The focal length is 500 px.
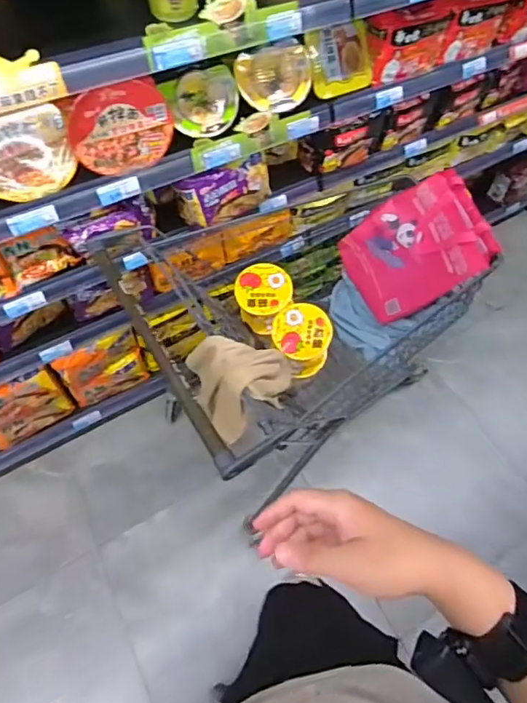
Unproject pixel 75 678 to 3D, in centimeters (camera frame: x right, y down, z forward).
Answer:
(-46.3, 78.0, 142.7)

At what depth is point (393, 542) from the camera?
43.6 cm

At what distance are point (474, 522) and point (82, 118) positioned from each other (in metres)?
1.531

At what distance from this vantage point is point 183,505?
61.60 inches

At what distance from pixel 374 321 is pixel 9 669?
1262 millimetres

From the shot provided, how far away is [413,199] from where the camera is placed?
1.166 m

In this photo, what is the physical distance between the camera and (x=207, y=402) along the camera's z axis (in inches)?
36.93

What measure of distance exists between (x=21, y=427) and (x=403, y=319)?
108.2cm

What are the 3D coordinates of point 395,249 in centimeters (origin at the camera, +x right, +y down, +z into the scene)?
(33.0, -26.5, 121.9)

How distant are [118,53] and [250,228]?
63.0cm

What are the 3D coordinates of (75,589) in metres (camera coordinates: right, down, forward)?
(-0.506, 0.614, 1.512)

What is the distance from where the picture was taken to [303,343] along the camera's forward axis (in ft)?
3.786

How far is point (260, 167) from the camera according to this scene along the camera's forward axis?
1.114m

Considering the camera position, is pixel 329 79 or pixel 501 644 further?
pixel 329 79

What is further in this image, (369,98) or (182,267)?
(182,267)

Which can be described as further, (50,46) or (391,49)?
(391,49)

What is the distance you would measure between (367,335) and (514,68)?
89.9 centimetres

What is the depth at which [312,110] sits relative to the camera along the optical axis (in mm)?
1058

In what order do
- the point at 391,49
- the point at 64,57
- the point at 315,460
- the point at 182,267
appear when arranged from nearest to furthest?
the point at 64,57
the point at 391,49
the point at 182,267
the point at 315,460

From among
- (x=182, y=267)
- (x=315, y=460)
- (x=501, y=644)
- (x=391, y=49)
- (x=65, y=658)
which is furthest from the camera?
(x=315, y=460)

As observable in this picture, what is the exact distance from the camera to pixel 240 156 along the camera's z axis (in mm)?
1045

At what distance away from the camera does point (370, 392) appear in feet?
4.282

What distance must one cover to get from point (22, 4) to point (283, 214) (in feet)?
2.498
